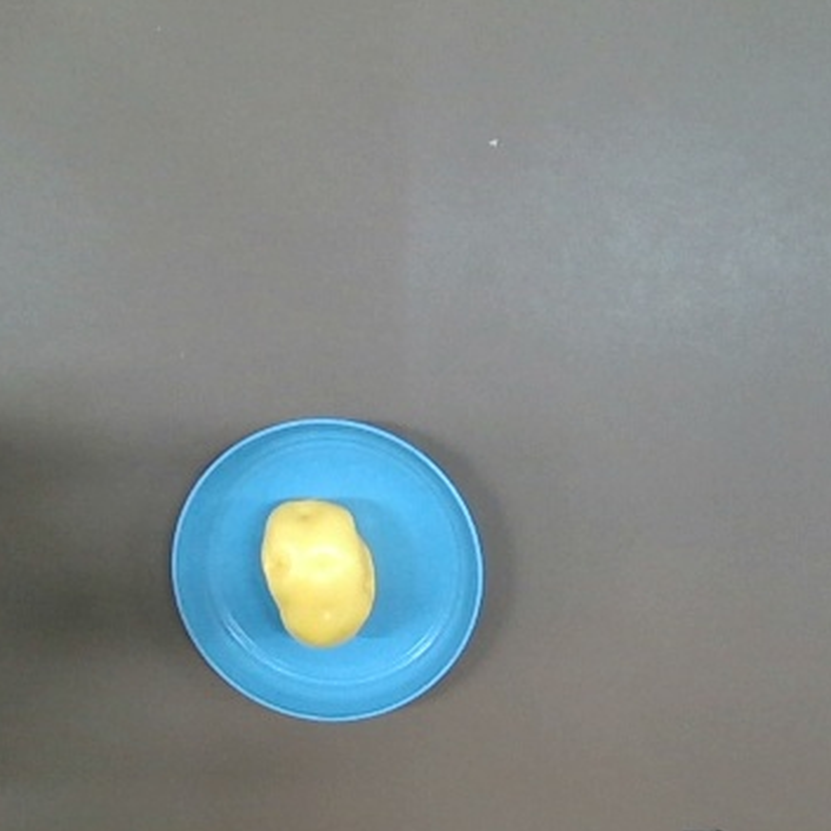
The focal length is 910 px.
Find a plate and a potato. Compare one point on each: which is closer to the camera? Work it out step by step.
Plate: pixel (424, 634), depth: about 59.9 cm
Potato: pixel (316, 573), depth: about 53.9 cm
Depths: 53.9 < 59.9
Closer to the camera: potato
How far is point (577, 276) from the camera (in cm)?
56.1
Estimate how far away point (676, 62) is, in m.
0.53
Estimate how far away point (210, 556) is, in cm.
59.1
